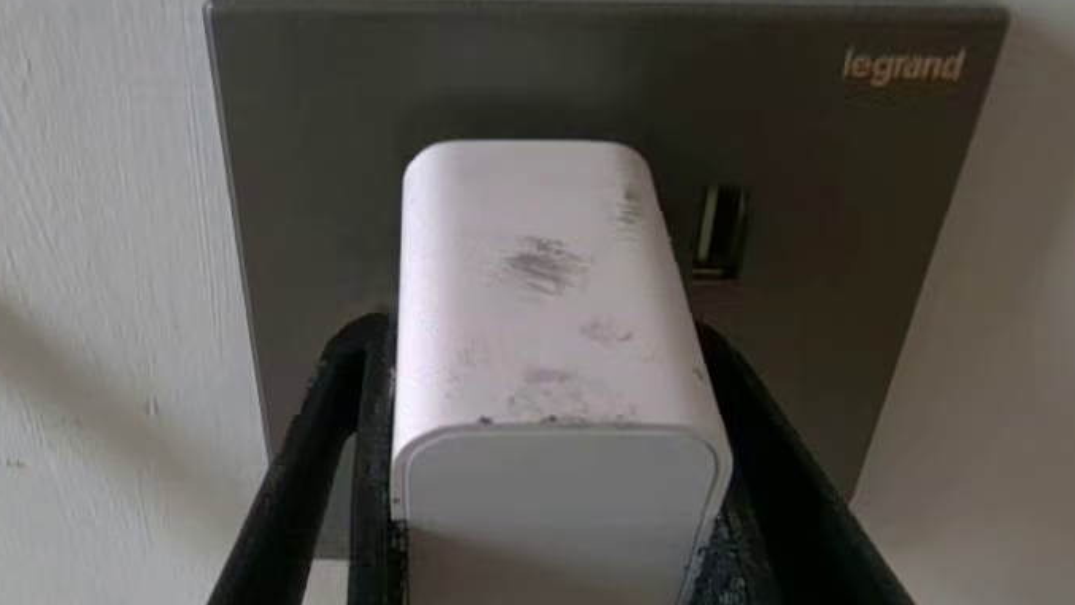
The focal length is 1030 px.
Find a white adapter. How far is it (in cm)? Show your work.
Pixel: (561, 466)
Edges: (393, 447), (728, 447)
Size in the image = 728 - 393 = 335 px
True size ≈ 2.9 cm
Depth = focal length · true size / size in the image = 1030 · 2.9 / 335 = 8.9 cm
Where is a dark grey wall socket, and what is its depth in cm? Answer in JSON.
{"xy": [794, 96], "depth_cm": 11.6}
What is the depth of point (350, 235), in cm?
13.2
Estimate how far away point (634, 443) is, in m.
0.088
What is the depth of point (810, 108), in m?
0.117
